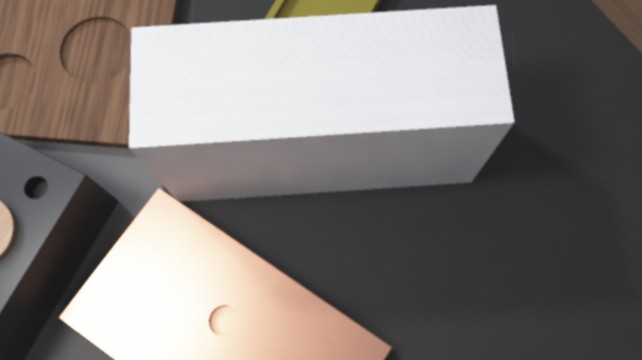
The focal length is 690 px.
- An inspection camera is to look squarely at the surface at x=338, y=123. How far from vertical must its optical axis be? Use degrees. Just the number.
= 0
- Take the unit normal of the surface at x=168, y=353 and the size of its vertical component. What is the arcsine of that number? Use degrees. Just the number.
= 90
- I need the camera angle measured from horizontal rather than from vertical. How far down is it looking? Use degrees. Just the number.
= 75
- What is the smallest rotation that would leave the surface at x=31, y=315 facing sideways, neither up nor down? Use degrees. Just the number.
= 0
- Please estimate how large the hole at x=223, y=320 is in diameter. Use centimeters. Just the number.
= 2.0
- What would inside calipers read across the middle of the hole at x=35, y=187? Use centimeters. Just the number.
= 1.5
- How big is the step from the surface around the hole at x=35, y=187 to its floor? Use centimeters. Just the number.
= 1.3
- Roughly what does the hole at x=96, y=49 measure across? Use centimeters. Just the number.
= 5.4
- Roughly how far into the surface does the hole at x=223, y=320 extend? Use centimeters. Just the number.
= 0.7
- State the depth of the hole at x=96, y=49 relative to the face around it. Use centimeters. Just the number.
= 0.4
